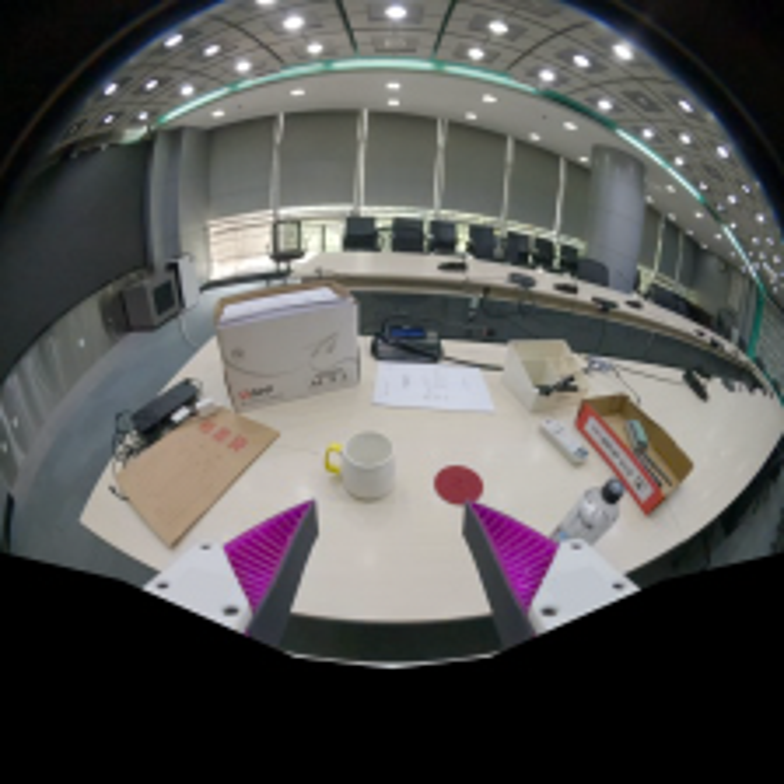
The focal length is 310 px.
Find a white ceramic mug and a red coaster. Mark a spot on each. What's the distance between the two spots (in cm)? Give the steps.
White ceramic mug: at (365, 470), depth ≈ 45.4 cm
Red coaster: at (460, 484), depth ≈ 52.8 cm
Gap in the image plane ≈ 17.0 cm
Depth gap = 52.8 - 45.4 = 7.4 cm
Straight-line distance = √(gap in the image plane² + depth gap²) = √(17.0² + 7.4²) = 18.5 cm
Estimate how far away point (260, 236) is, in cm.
430.5
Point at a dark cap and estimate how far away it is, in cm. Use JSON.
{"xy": [614, 491], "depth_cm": 28.1}
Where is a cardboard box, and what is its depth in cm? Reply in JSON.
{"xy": [530, 362], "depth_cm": 76.9}
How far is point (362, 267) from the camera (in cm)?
197.5
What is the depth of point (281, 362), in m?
0.642
